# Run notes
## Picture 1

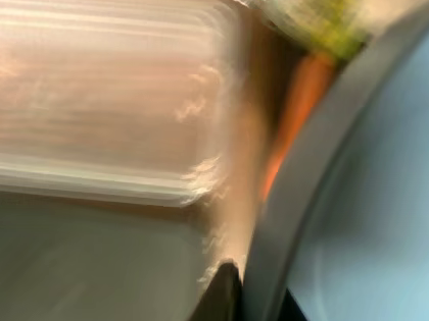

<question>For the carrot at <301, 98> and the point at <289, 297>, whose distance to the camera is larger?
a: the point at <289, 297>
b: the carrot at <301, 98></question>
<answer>b</answer>
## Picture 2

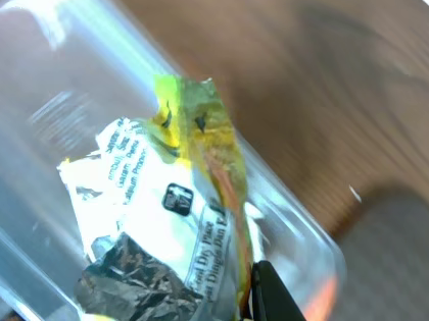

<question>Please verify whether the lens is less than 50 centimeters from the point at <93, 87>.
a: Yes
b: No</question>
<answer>a</answer>
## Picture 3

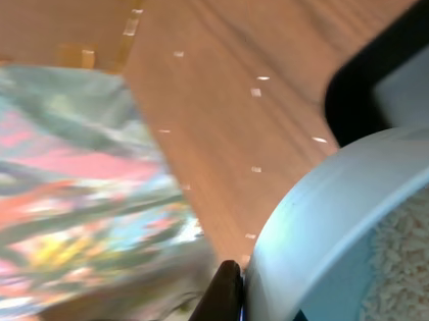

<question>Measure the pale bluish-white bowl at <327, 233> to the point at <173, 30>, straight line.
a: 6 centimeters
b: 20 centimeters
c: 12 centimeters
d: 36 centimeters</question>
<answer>d</answer>
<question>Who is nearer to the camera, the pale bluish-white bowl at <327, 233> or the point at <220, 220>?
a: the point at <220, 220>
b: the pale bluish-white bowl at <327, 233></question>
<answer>b</answer>
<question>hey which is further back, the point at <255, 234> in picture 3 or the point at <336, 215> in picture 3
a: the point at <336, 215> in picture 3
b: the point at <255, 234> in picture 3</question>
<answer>b</answer>
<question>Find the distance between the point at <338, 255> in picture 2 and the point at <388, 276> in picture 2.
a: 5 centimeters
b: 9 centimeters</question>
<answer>a</answer>
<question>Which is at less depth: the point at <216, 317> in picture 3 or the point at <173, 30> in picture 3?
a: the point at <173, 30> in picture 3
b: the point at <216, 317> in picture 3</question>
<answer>b</answer>
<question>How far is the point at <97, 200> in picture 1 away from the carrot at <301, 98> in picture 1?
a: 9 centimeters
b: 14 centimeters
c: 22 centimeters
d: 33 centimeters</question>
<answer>c</answer>
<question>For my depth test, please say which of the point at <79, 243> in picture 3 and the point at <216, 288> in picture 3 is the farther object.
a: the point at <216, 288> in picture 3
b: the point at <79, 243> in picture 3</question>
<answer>b</answer>
